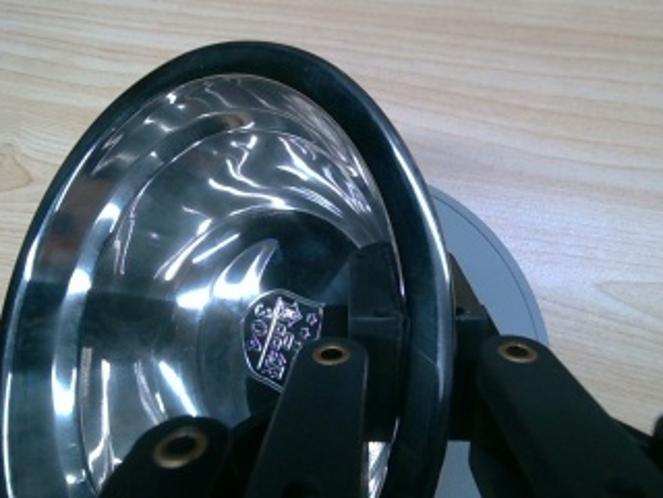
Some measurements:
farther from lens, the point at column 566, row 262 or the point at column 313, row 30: point at column 313, row 30
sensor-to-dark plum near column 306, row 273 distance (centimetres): Not found.
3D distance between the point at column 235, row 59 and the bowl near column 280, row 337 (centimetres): 7
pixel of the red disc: Not in the image.
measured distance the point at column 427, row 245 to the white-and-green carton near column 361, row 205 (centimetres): White-and-green carton not visible.
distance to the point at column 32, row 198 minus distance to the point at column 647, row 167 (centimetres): 5
